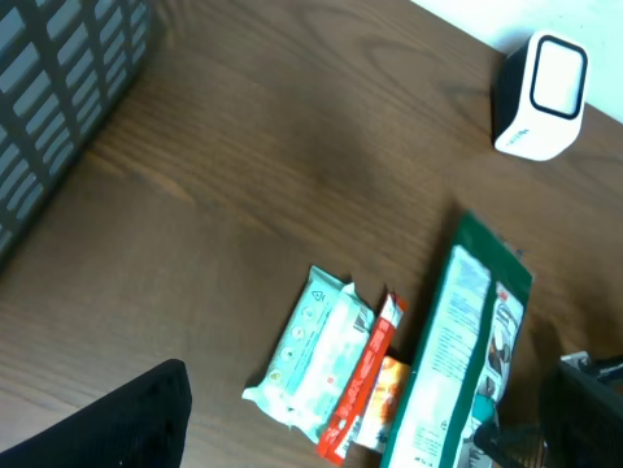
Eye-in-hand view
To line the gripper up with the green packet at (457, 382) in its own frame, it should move 3.4 inches to the right and 8.4 inches down.
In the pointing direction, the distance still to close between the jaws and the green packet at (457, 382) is 8.3 inches.
